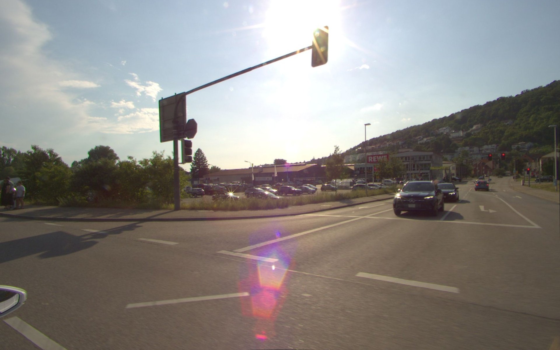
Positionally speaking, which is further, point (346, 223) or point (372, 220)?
point (372, 220)

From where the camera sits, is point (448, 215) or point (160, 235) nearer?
point (160, 235)

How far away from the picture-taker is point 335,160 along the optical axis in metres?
30.0

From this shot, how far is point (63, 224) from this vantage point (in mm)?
10216

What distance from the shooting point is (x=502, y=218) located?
41.4 feet

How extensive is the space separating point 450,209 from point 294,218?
9.97m

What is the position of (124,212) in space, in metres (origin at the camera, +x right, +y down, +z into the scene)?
(-6.91, 1.37, 12.71)

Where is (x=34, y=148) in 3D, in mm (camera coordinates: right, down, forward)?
(-19207, -2358, 22380)

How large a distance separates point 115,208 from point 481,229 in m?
15.5

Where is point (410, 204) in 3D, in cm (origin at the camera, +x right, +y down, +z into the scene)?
(600, 109, 1317)

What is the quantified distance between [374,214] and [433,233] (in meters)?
6.15

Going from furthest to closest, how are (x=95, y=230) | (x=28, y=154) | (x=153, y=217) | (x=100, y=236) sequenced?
(x=28, y=154) → (x=153, y=217) → (x=95, y=230) → (x=100, y=236)

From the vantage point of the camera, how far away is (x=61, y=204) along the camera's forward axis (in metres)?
16.3

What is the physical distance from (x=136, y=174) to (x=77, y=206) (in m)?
3.15

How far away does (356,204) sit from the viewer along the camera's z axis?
863 inches

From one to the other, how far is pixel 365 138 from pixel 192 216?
2501cm

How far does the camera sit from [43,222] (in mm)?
10910

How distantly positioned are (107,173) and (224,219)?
8666 mm

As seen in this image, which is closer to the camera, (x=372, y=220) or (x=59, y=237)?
(x=59, y=237)

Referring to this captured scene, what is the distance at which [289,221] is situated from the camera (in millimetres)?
11864

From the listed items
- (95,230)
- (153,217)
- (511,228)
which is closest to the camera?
(95,230)

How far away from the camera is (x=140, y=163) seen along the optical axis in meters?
16.6

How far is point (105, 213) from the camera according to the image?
12.4 meters
